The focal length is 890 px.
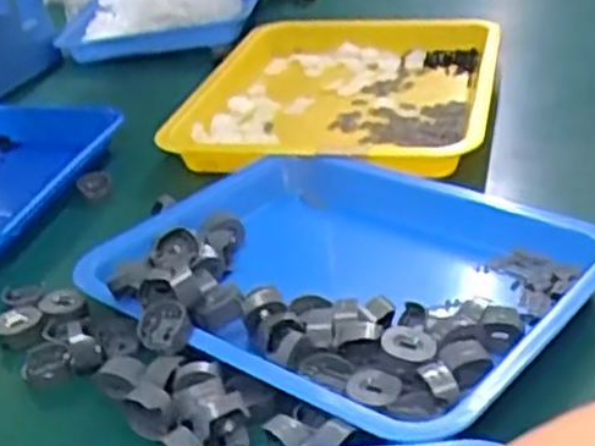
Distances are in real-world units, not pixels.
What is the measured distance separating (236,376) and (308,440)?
0.068 metres

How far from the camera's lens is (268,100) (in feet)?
2.806

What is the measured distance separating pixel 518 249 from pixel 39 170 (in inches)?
17.58

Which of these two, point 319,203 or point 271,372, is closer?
point 271,372

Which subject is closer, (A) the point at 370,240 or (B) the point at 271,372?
(B) the point at 271,372

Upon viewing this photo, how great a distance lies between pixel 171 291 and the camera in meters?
0.491

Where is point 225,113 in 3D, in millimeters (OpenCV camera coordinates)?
(-66, -101, 820)

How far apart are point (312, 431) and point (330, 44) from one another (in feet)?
2.018

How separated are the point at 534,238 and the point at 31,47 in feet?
2.251

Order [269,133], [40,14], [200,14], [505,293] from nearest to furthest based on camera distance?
[505,293] → [269,133] → [40,14] → [200,14]

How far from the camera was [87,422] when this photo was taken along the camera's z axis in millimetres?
467

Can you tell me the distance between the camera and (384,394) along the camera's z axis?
0.446 metres

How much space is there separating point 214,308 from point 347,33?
1.721 feet

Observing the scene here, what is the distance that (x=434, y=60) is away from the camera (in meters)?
0.910

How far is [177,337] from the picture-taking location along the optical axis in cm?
48.0

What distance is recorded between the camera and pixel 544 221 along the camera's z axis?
557 millimetres

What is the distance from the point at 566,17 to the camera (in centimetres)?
103.9

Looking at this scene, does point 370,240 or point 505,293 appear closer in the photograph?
point 505,293

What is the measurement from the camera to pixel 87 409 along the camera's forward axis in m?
0.478

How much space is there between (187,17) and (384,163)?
58.0 cm

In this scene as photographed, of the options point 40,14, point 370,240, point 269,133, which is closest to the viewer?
point 370,240

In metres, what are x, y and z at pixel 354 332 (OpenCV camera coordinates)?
(0.031, 0.059, 0.477)

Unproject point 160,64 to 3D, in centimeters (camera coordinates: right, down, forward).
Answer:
(-15.6, -18.2, 103.0)
